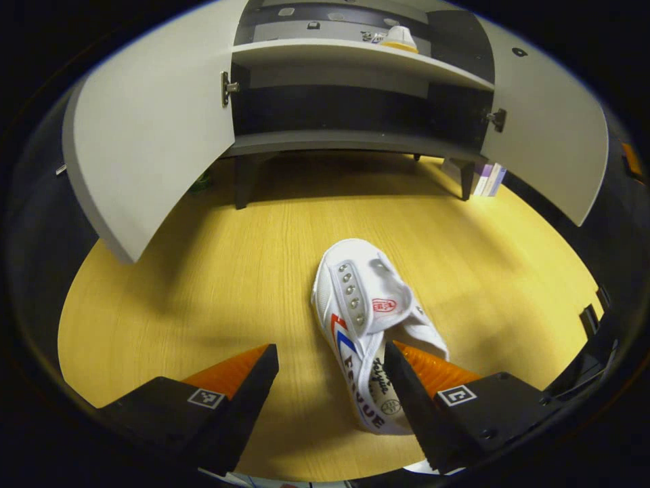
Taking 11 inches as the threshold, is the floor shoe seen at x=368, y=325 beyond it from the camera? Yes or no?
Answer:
No.
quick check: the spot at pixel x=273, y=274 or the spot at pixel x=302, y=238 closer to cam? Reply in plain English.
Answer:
That would be the spot at pixel x=273, y=274.
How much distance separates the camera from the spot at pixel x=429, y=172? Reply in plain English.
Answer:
Depth: 19 inches.
